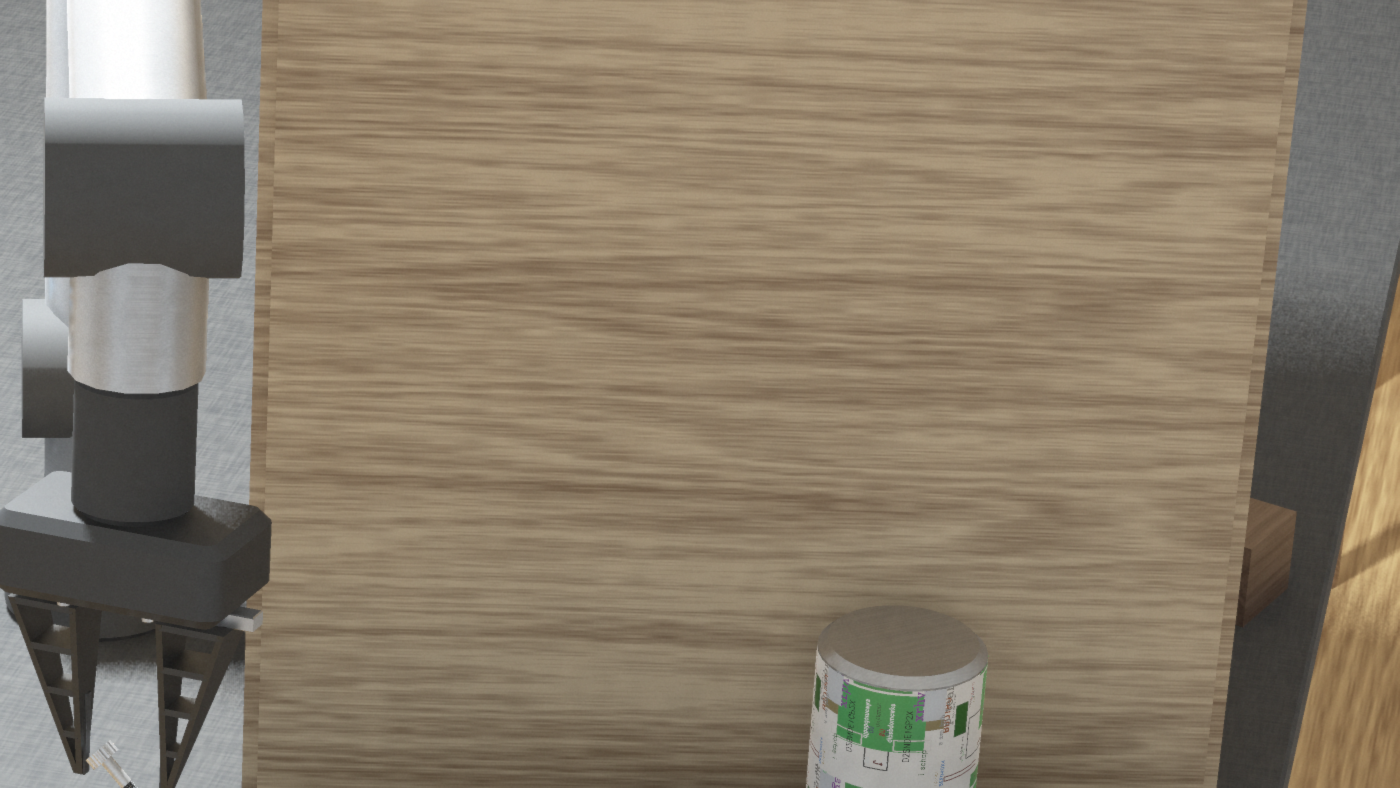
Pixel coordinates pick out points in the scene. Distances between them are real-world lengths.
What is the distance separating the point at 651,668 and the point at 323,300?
0.229m

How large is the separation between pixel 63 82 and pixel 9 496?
0.284 meters

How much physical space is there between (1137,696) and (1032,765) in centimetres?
5.7

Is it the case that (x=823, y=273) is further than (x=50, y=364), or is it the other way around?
(x=50, y=364)

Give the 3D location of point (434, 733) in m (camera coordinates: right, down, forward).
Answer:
(-0.118, 0.150, 2.333)

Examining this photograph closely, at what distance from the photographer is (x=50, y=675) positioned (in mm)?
1979

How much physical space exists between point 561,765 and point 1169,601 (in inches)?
10.99

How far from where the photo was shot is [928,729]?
7.400 ft

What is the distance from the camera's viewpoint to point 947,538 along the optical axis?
2308 millimetres

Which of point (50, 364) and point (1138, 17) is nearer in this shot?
point (1138, 17)

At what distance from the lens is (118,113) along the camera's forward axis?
6.193 feet

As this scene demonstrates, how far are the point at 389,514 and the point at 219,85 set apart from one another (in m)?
0.864

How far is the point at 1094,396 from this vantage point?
7.489ft

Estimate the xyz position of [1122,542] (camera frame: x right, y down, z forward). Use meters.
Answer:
(0.185, 0.065, 2.314)

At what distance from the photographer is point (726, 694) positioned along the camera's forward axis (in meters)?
2.334

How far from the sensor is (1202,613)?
91.77 inches

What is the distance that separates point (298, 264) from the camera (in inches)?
87.93

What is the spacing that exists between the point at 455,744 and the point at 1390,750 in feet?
5.781

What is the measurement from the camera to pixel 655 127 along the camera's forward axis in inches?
87.27

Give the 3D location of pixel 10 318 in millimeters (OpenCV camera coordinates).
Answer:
(-365, -40, 2788)
